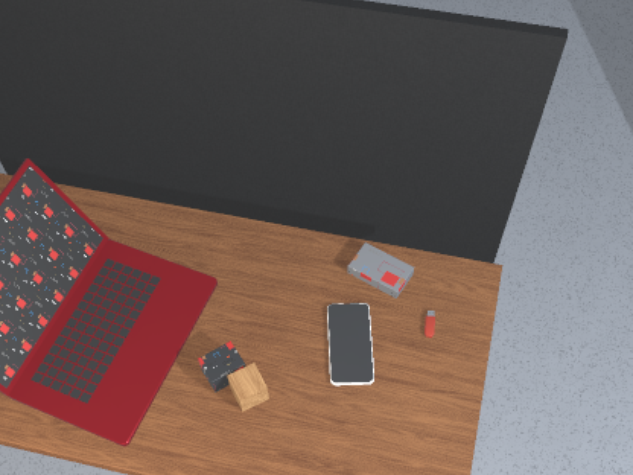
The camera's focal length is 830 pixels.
The camera sees the phone @ column 350, row 344 at a depth of 1.41m.
The camera is separated from the cube @ column 248, row 387 by 1.32m.
The laptop @ column 63, row 311 appears at a camera distance of 1.45m.
